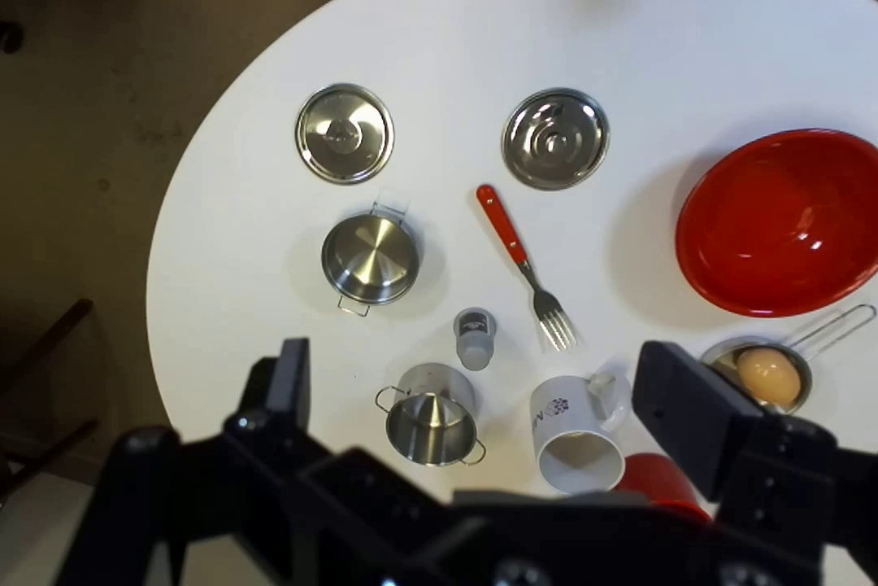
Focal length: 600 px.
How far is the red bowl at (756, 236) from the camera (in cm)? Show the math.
Physical size ≈ 16.3 cm
Opposite edges: (776, 133), (776, 317)
Size in pixels = 317 − 133 = 184 px
Distance from the camera = focal length × physical size ÷ size in pixels = 600 × 16.3 ÷ 184 = 53.2 cm
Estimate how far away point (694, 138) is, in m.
0.520
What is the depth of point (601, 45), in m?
0.508
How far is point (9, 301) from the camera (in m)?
1.947
